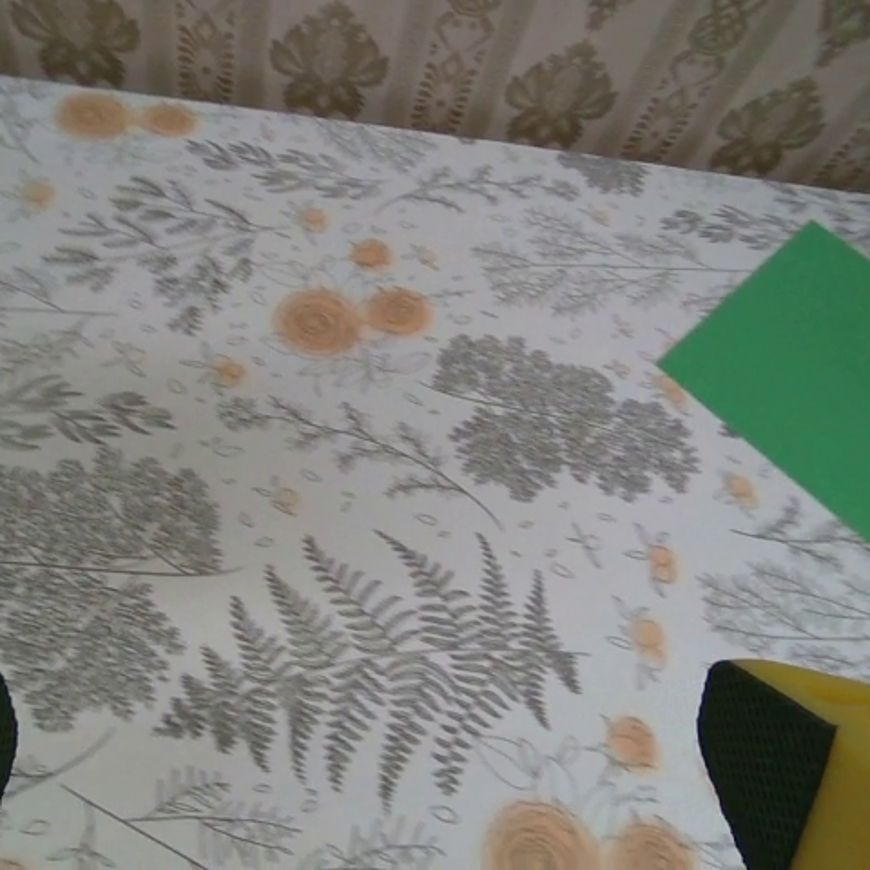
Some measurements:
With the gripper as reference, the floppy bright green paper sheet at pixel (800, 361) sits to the right.
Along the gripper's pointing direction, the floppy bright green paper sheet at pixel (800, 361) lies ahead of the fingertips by 28.9 centimeters.
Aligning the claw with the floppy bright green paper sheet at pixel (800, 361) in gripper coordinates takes 24.5 centimeters right and 5.7 centimeters down.
